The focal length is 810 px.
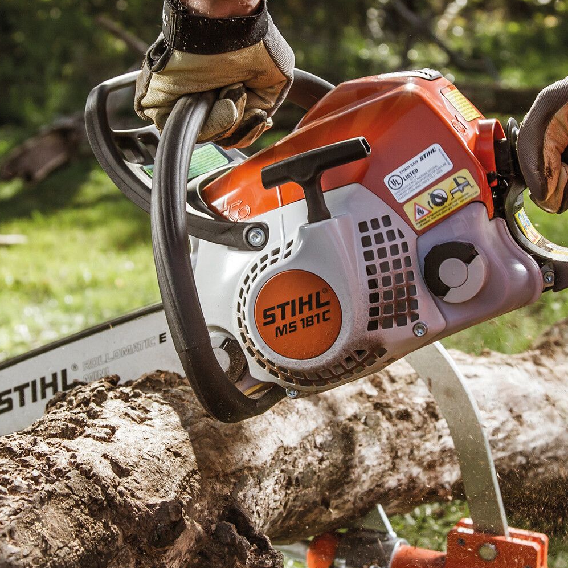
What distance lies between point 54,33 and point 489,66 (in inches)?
152

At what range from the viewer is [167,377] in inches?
66.2

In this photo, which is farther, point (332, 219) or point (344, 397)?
point (344, 397)

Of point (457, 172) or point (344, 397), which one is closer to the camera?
point (457, 172)

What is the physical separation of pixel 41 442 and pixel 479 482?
88 centimetres

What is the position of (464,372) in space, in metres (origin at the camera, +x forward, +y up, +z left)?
(2.14, -0.22, -0.46)

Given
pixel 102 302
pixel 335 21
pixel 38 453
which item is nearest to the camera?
pixel 38 453

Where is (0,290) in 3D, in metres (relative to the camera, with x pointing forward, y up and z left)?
(3.98, -0.03, 1.41)

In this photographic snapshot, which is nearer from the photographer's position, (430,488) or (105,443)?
(105,443)

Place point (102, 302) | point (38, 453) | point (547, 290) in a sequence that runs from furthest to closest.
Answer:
point (102, 302)
point (547, 290)
point (38, 453)

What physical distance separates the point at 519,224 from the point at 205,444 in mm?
714

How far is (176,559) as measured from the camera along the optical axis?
1307mm

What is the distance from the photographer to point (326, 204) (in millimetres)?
1456

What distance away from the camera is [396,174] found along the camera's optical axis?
57.7 inches

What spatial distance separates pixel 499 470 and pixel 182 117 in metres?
1.21

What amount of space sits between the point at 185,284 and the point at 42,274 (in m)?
3.02

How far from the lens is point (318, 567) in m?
1.84

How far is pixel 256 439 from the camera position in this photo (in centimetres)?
158

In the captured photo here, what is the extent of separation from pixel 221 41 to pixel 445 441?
1.12m

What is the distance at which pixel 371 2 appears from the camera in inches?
286

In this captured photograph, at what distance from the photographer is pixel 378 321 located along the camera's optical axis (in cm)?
143

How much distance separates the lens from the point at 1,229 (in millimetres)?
4880

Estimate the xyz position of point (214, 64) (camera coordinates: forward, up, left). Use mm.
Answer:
(1437, 395, 125)
